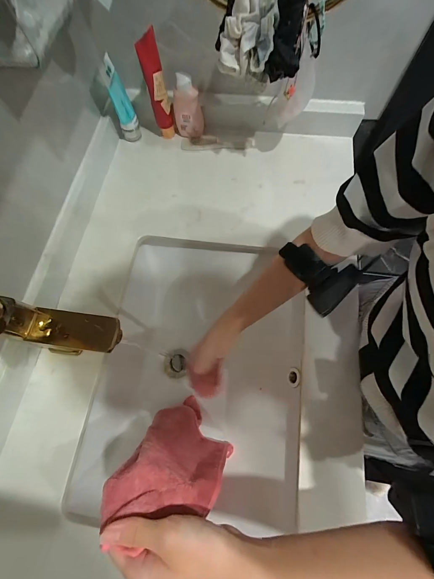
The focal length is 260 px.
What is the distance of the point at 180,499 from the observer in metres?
0.236

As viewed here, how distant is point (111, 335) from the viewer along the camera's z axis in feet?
0.988

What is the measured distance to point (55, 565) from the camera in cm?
32.2

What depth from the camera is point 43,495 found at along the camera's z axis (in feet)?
1.110

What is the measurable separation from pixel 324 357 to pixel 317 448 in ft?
0.398

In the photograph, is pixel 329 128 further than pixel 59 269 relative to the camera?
Yes

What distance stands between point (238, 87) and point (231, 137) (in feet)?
0.274

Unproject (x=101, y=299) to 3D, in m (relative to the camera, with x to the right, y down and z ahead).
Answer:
(-0.194, 0.017, 0.435)

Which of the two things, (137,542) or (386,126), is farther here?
(386,126)

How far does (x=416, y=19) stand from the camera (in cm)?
37.9

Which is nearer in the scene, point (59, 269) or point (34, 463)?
point (34, 463)

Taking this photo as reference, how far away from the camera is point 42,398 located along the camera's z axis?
0.393m

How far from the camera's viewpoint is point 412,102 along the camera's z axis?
483mm

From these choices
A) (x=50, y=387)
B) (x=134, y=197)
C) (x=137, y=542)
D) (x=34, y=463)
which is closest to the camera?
(x=137, y=542)

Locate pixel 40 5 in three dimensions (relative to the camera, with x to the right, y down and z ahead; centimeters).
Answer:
(-16.9, -27.1, 24.7)

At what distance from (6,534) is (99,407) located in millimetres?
165

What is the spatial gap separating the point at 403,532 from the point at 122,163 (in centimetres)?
66.1

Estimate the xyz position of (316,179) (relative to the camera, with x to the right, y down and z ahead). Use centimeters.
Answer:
(19.2, -21.3, 50.1)

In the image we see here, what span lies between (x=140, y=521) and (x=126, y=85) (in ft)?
2.217

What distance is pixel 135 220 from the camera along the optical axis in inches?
18.90

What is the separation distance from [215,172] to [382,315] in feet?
1.284

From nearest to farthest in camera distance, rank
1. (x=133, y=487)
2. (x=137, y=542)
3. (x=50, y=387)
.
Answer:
(x=137, y=542) → (x=133, y=487) → (x=50, y=387)

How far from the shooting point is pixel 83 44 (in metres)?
0.422
